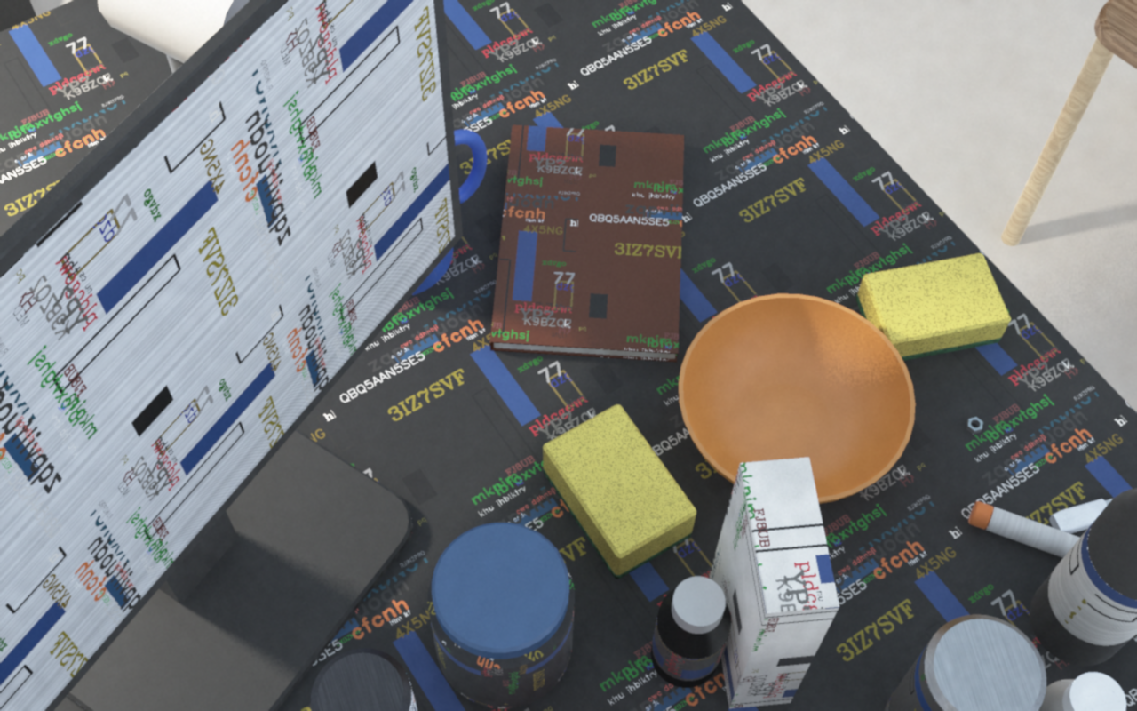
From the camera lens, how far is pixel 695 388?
38.70 inches

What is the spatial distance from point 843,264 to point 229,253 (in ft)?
1.641

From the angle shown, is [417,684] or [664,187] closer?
[417,684]

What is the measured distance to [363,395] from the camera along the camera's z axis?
100.7 cm

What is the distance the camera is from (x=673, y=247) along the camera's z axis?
105.7 cm

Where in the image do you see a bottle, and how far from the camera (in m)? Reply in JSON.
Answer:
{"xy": [690, 633], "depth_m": 0.842}

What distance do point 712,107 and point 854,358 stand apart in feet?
0.824

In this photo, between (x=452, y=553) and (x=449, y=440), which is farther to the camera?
(x=449, y=440)

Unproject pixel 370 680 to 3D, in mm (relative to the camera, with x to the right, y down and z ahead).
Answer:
(-104, 171, 771)

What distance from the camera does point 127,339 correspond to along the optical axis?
69.0 centimetres

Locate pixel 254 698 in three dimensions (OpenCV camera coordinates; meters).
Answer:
(-0.191, 0.209, 0.891)

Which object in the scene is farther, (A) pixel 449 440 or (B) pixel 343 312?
(A) pixel 449 440

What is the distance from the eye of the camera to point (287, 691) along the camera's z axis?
0.895 meters

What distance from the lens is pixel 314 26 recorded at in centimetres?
69.1

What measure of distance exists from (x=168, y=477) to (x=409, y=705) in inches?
7.11

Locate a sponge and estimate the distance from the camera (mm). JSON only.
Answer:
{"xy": [935, 306], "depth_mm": 1014}

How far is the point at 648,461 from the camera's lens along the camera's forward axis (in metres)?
0.942

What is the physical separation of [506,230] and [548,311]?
7.5 cm

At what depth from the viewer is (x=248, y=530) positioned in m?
0.946
